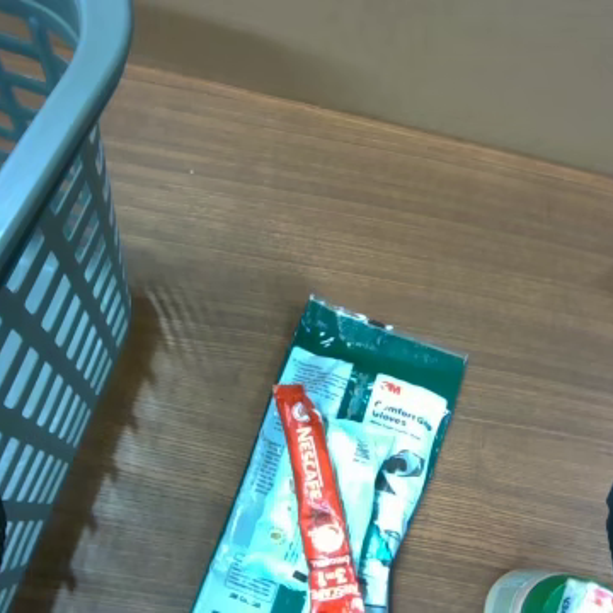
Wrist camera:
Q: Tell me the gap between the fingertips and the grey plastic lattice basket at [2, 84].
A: That's about 31.6 centimeters.
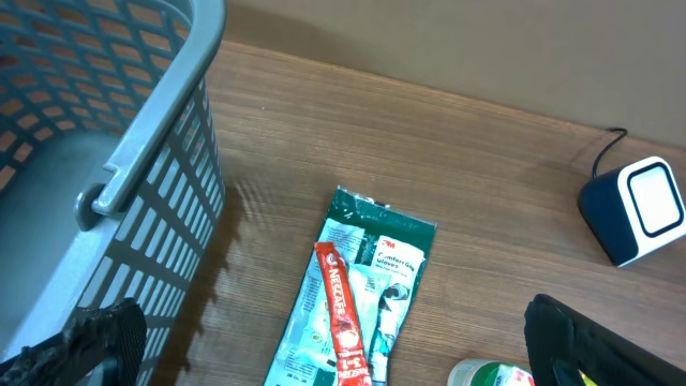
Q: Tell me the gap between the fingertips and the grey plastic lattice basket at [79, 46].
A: That's about 37.8 centimeters.
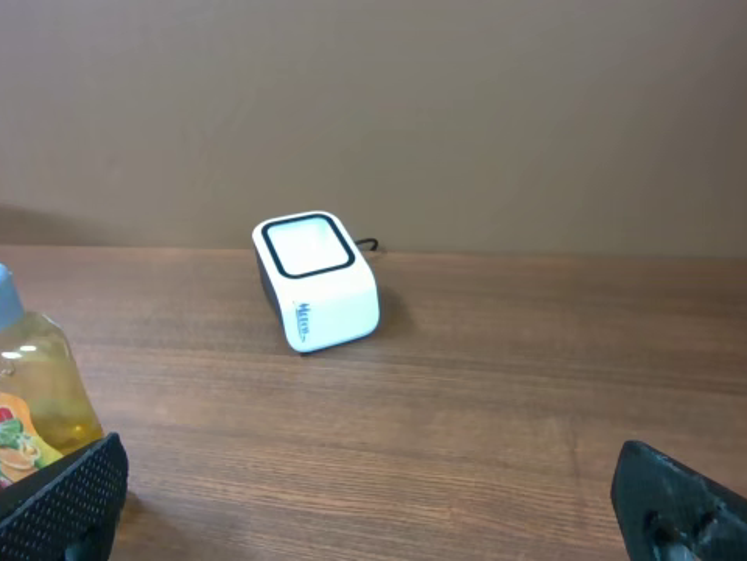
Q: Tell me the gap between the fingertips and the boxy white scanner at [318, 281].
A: That's about 35.0 centimeters.
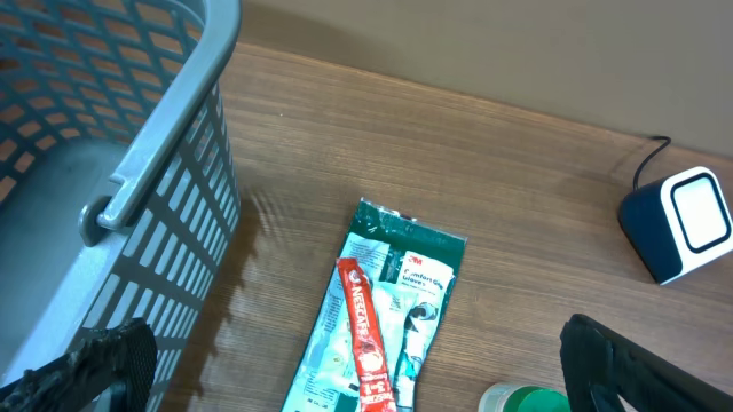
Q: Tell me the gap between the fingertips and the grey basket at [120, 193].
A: That's about 12.8 centimeters.
